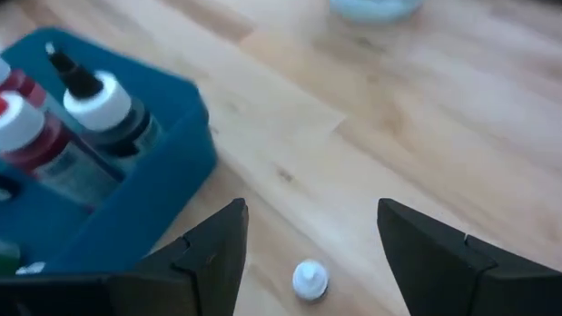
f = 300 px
Input: What's the camera depth reading for the point at (222,301)?
A. 3.9 centimetres
B. 15.2 centimetres
C. 7.7 centimetres
D. 2.0 centimetres
Output: C. 7.7 centimetres
Input: Given 10 centimetres, is the point at (110,250) nearer the camera than that?
A. Yes
B. No
Output: B. No
Input: Would you say the point at (312,268) lies more than 20 centimetres from where the camera is?
A. No
B. Yes
Output: A. No
